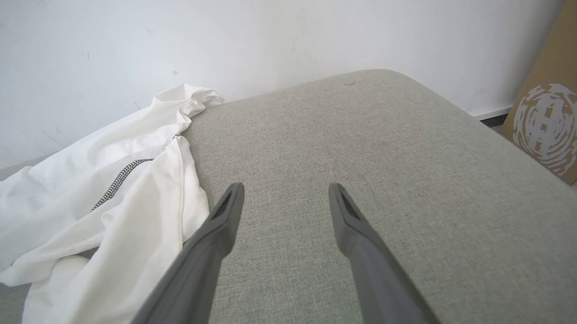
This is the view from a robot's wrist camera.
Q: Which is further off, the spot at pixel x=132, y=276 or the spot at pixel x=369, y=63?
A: The spot at pixel x=369, y=63.
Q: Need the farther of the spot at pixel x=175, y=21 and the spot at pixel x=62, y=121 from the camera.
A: The spot at pixel x=62, y=121.
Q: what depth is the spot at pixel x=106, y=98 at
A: 50.6 cm.
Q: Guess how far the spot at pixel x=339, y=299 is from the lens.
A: 14.3 cm.
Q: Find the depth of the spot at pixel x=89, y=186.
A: 24.9 cm.
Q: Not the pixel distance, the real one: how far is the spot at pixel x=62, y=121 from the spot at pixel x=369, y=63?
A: 76.5 cm.
